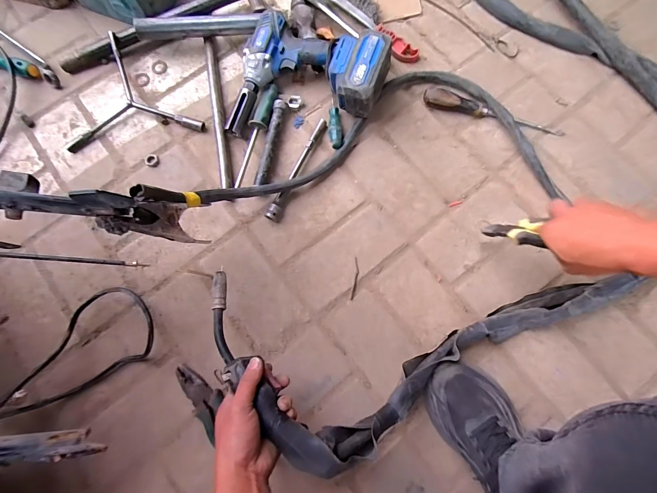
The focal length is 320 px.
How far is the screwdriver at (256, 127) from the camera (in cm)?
55.2
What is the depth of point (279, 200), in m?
0.54
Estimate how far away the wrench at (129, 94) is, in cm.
56.1
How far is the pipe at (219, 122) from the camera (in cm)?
56.8
